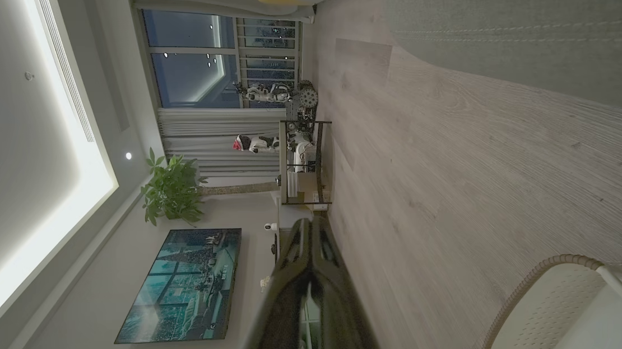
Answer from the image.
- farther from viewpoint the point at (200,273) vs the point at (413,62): point at (200,273)
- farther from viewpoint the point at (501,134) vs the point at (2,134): point at (2,134)
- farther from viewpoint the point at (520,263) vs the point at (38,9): point at (38,9)
